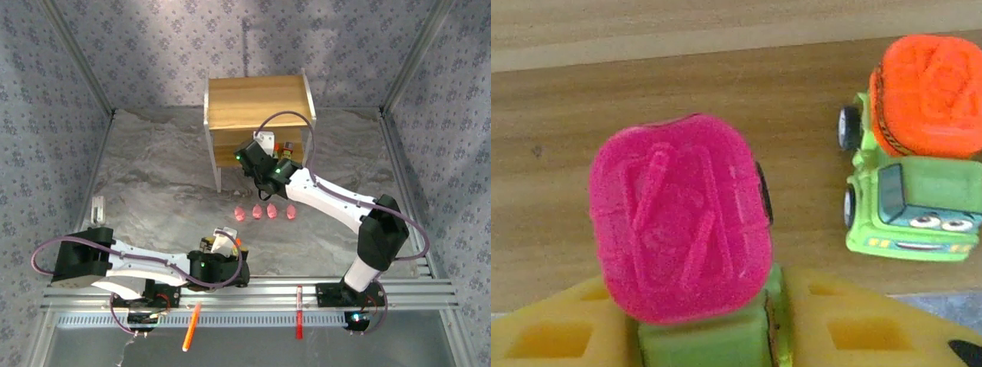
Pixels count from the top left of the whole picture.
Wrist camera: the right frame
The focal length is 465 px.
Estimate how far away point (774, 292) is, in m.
0.08
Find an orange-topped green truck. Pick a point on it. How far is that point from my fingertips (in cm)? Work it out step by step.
Where the fingertips would meet: pixel (710, 292), depth ≈ 9.3 cm
Orange-topped green truck: pixel (929, 141), depth ≈ 9.9 cm
Forward = object depth − fingertip depth = 9.9 − 9.3 = 0.6 cm
Right of the fingertips ≈ 4.7 cm
Down from the fingertips ≈ -3.0 cm
Distance = √(forward² + right² + down²) = √(0.6² + 4.7² + (-3.0)²) = 5.6 cm
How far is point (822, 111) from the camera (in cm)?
14.0
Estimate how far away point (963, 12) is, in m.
0.15
